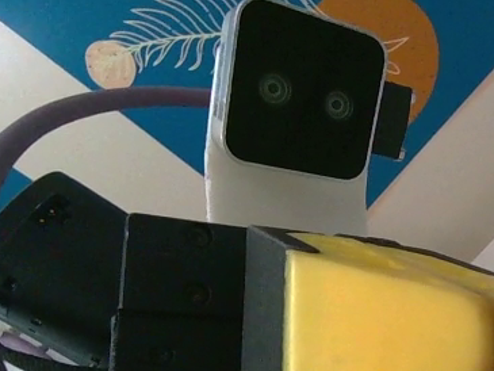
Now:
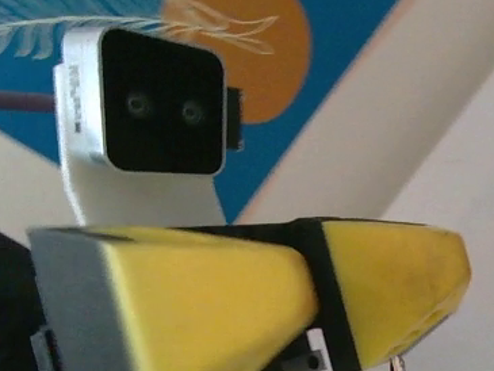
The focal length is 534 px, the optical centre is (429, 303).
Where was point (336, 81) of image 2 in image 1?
[458, 104]
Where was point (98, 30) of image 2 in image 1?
moved
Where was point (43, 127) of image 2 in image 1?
[184, 132]
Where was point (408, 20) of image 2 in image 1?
out of view
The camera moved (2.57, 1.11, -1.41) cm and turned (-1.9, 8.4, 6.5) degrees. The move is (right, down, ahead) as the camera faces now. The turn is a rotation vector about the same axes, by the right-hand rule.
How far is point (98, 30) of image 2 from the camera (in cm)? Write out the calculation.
Same point in image 1: it moved, so can't triangulate
Depth ≈ 15.1 cm
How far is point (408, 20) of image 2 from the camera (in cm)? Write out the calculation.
Same point in image 1: out of view, so can't triangulate
Depth ≈ 63.9 cm
